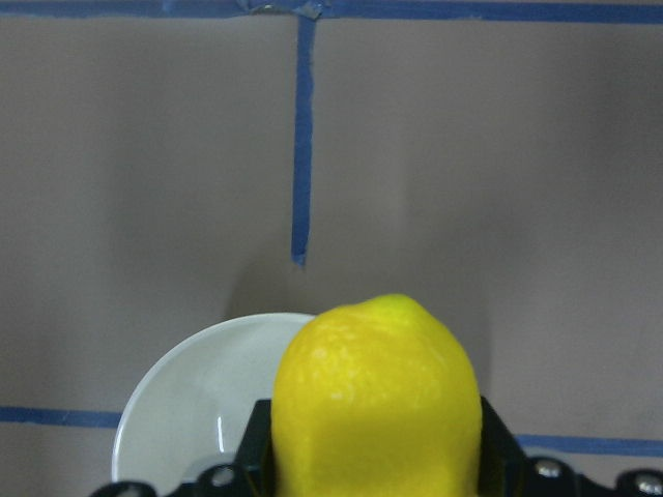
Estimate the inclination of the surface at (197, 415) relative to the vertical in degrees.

25

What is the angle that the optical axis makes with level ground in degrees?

84

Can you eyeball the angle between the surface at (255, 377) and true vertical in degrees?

82

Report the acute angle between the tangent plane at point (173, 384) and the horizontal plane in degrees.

73

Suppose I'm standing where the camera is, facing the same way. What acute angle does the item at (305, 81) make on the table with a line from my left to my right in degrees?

88

